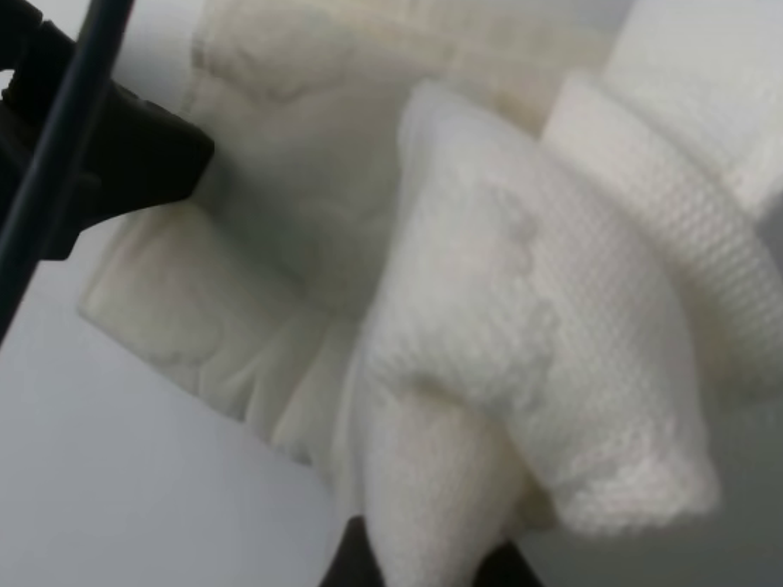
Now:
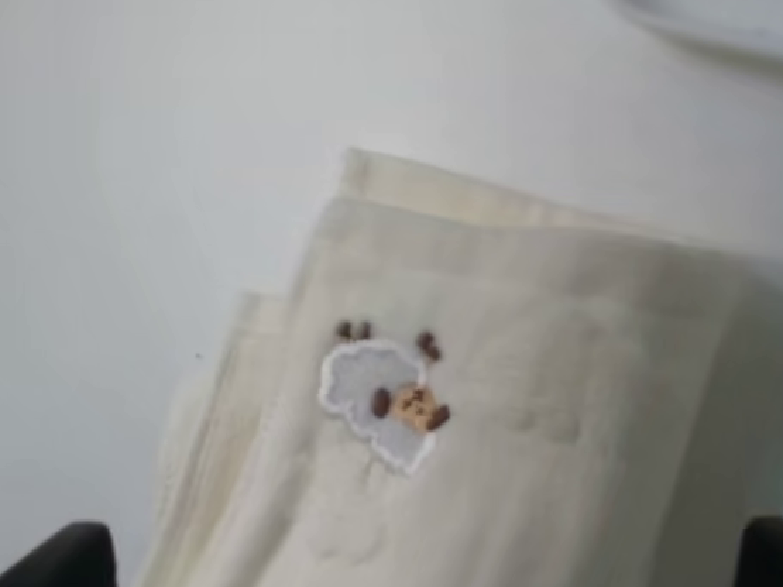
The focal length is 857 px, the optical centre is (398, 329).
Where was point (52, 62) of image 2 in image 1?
out of view
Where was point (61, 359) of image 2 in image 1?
out of view
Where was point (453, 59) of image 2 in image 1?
out of view
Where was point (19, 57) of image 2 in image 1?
out of view
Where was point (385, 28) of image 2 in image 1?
out of view
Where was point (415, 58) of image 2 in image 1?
out of view
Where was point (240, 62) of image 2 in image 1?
out of view
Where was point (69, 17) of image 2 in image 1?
out of view
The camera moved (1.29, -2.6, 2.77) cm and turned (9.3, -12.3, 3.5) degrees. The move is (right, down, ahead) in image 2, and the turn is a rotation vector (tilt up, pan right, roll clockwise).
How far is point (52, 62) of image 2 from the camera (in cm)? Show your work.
Match in image 1: out of view, so can't triangulate
Depth by eye ≈ 35.2 cm
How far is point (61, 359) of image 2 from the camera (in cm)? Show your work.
Match in image 1: out of view, so can't triangulate
Depth by eye ≈ 32.5 cm
